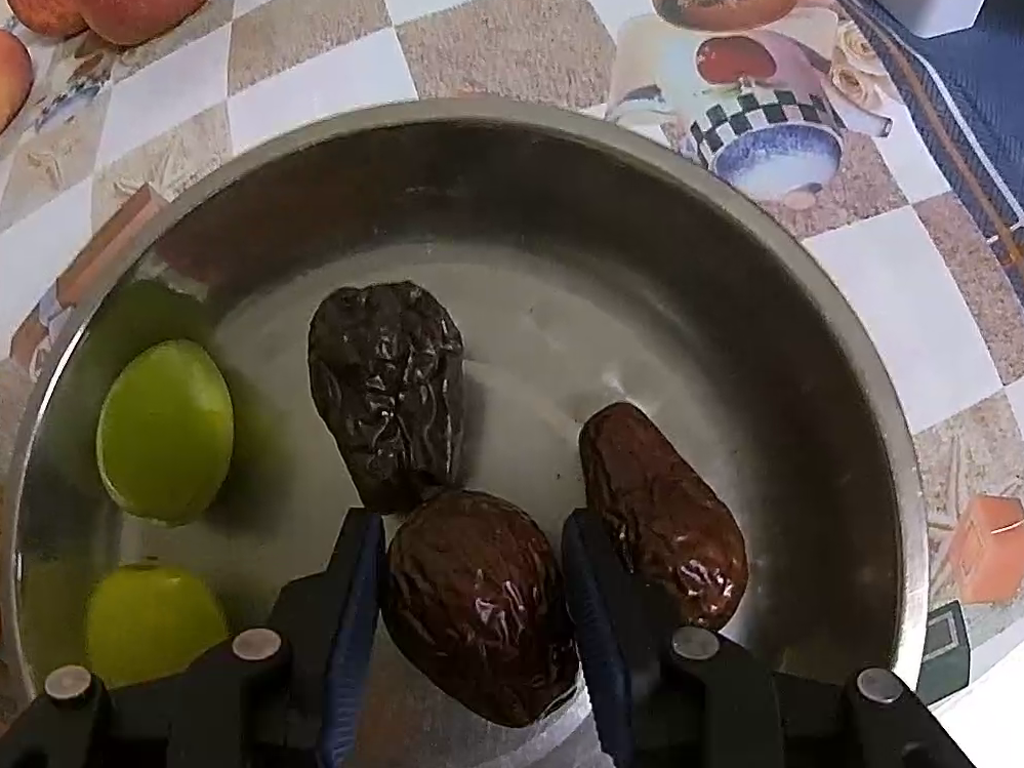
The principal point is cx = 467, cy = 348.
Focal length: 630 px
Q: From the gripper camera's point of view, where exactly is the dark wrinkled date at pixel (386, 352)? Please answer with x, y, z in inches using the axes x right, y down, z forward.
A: -0.7, -0.1, 5.4
